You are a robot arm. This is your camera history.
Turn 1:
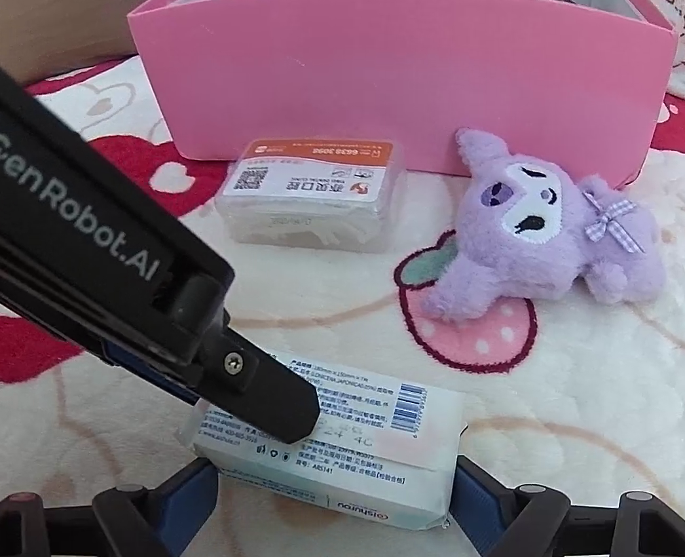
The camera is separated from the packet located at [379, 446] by 12.2 cm.
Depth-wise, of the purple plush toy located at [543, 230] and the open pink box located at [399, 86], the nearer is the purple plush toy.
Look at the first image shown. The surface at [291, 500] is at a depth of 15.4 cm.
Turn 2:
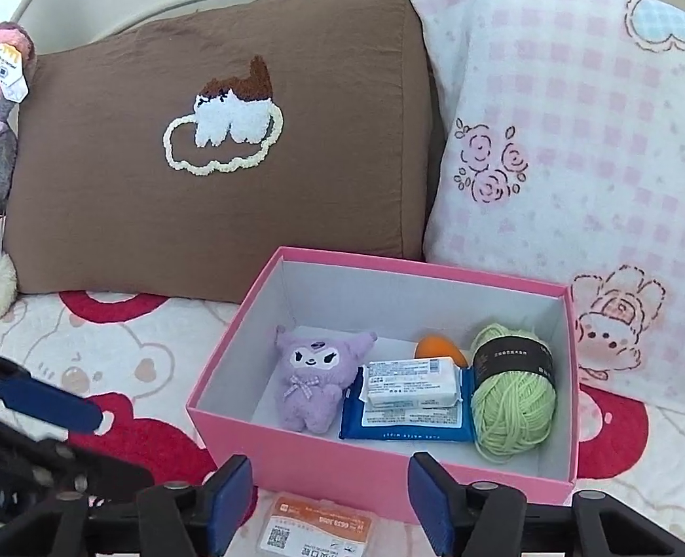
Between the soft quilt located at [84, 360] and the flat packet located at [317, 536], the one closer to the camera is the flat packet.
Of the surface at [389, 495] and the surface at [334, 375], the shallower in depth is the surface at [389, 495].
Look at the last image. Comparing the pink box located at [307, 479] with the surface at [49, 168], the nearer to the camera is the pink box located at [307, 479].
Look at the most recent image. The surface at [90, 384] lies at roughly 50.0 cm from the camera.
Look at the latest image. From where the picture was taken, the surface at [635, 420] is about 41.4 cm away.
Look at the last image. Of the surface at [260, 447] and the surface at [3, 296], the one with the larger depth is the surface at [3, 296].
